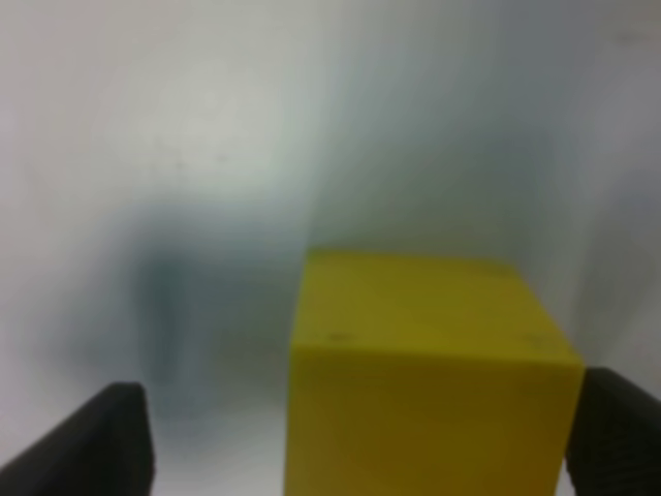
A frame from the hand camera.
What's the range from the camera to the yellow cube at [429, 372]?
approx. 9.7 cm

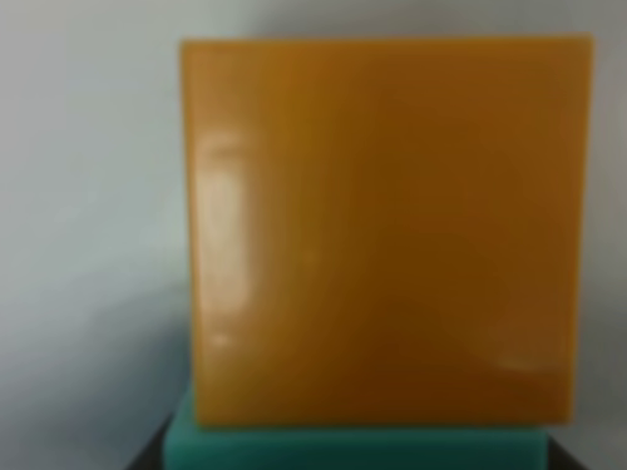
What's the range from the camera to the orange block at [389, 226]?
approx. 8.1 cm

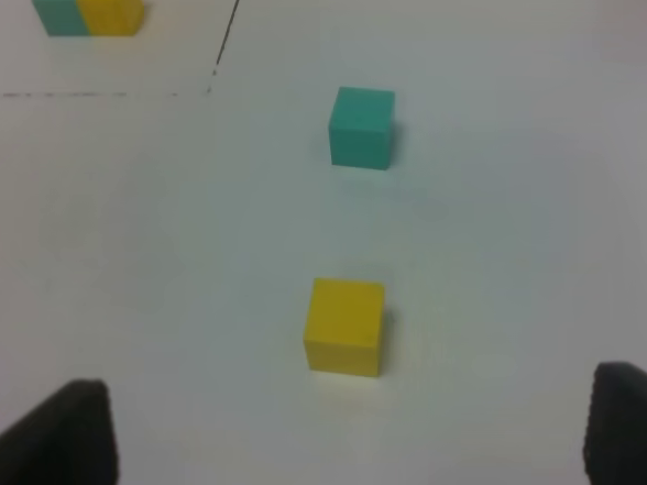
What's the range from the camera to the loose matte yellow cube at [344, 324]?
approx. 32.0 cm

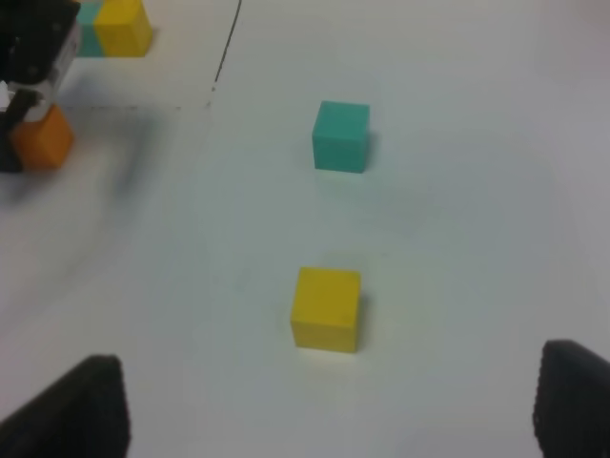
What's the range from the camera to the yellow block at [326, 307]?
approx. 32.0 cm

